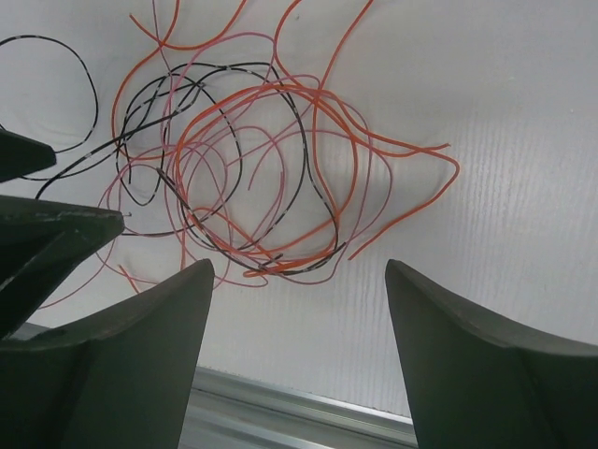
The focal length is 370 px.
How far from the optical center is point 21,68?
304 mm

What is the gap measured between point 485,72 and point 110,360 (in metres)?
0.24

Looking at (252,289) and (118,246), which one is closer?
(252,289)

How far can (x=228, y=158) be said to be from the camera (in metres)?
0.27

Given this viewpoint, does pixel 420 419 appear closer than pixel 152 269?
Yes

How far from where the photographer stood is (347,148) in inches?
9.49

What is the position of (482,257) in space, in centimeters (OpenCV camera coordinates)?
(11.8, 1.9, 22.9)

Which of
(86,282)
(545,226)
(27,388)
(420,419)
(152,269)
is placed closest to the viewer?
(27,388)

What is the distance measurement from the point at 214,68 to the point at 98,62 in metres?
0.10

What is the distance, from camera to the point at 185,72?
264 millimetres

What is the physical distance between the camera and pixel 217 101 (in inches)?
10.26

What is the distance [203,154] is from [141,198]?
0.221 feet

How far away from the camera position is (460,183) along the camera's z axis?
0.23 m

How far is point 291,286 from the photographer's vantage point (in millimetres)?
269

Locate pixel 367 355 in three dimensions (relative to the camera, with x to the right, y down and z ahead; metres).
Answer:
(0.050, 0.093, 0.261)

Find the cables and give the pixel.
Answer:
(252,187)

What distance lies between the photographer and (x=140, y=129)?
282 mm

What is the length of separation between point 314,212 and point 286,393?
147 millimetres
